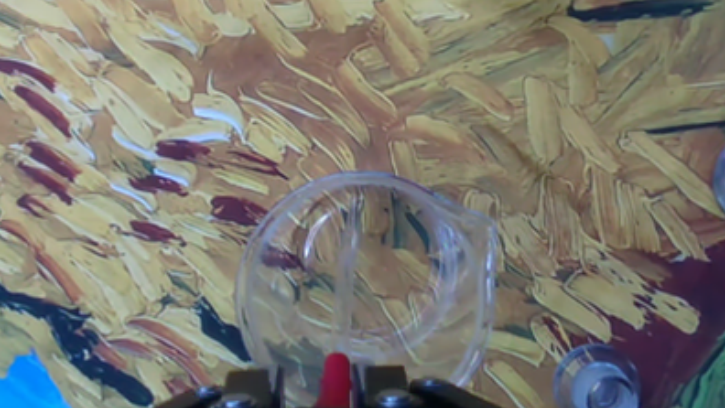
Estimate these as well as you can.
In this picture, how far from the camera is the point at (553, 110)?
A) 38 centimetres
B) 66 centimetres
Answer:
A
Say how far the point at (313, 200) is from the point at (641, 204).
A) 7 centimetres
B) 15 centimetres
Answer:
B
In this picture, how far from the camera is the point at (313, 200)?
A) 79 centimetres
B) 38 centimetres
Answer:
B
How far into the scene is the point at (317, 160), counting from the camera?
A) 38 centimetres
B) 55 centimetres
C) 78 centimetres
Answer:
A
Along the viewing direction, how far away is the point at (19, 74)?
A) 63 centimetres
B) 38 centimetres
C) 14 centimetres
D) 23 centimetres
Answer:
B
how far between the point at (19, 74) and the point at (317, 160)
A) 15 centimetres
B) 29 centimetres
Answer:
A
